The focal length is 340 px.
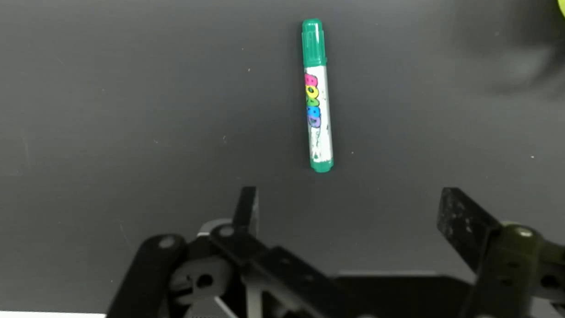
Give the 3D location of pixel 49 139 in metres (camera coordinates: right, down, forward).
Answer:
(-0.200, -0.017, 0.293)

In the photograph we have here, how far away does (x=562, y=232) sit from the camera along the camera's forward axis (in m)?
0.33

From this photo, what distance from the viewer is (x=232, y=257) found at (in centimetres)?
10.2

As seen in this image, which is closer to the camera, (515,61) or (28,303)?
(515,61)

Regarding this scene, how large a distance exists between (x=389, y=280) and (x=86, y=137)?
11.23 inches

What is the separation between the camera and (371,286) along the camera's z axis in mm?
91

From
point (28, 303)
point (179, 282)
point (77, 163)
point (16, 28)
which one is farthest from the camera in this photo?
point (28, 303)

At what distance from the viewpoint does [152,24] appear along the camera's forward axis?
0.851 ft

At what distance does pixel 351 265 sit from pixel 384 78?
7.46 inches

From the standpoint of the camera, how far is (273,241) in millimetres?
334

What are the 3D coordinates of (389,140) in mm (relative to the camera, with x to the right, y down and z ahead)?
(93, -17, 294)

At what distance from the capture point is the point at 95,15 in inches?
10.11

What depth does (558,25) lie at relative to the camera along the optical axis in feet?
0.85

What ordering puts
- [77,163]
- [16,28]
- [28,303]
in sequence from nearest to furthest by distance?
[16,28] < [77,163] < [28,303]

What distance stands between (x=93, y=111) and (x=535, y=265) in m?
0.31

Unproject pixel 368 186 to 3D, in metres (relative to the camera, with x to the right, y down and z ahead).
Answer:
(0.080, 0.026, 0.311)

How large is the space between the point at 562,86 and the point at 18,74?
0.44 metres

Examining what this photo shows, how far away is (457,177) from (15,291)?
453 mm

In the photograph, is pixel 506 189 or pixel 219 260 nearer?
pixel 219 260

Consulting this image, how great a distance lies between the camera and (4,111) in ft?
0.93

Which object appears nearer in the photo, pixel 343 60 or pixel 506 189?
pixel 343 60

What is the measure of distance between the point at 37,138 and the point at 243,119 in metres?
0.18

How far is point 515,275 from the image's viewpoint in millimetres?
86
